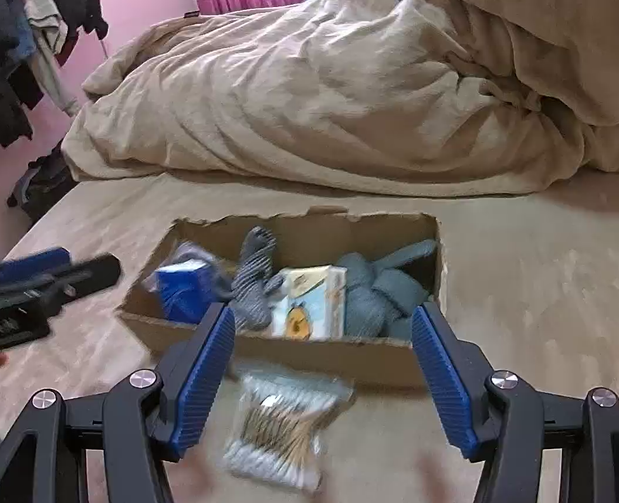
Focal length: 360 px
The camera sees the surface at (x=585, y=388) at a depth of 198 millimeters.
When the surface at (x=310, y=275) and the surface at (x=411, y=93) are compared by distance to the camera, the closer is the surface at (x=310, y=275).
Between the surface at (x=530, y=411) and the surface at (x=107, y=119), the one lying at greater depth is the surface at (x=107, y=119).
The camera depth at the surface at (x=602, y=204) is 323 millimeters.
The surface at (x=43, y=320) has a depth from the camera of 130 millimeters.
Measured point to point, the surface at (x=411, y=93) and the surface at (x=43, y=320) are 378 millimeters apart.
